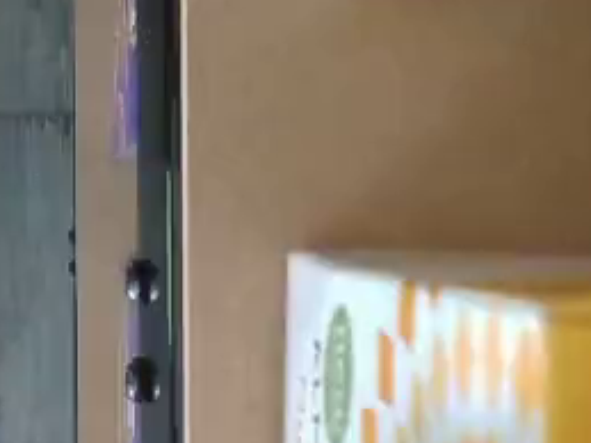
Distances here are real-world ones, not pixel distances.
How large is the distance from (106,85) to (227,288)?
0.666m

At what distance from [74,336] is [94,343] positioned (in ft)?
0.143

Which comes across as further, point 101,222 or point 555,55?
point 101,222

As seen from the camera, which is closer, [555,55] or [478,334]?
[478,334]

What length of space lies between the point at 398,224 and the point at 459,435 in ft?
0.365

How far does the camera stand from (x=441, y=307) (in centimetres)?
13.9

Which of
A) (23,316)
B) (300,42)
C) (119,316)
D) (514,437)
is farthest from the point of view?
(23,316)

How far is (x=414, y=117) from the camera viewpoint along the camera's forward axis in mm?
245

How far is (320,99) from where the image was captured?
24.2cm

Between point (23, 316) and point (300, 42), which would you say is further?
point (23, 316)

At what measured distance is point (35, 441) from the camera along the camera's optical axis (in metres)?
0.946

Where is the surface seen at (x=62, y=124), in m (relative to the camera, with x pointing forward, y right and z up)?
(0.949, -0.162, 0.067)

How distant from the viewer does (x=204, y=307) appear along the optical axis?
23.9 cm

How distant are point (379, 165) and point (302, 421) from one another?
0.049 metres

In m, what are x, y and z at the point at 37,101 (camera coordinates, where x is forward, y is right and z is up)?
(0.946, -0.179, 0.083)

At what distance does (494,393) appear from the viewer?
4.90 inches

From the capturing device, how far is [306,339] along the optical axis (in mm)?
216

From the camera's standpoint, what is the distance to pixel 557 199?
0.817 feet

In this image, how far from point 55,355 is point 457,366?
838mm

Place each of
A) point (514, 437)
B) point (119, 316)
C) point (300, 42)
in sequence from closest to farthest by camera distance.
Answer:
1. point (514, 437)
2. point (300, 42)
3. point (119, 316)

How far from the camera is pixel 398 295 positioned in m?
0.156

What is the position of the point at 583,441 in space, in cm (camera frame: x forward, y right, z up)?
(11.3, 2.3, -1.7)

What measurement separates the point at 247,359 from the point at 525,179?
0.059 m
